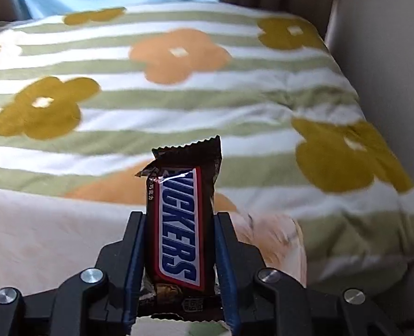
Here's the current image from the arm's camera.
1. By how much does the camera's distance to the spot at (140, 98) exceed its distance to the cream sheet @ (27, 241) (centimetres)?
40.6 centimetres
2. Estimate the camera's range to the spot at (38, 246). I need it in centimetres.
24.3 centimetres
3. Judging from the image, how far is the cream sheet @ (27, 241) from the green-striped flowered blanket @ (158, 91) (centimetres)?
50.1 centimetres
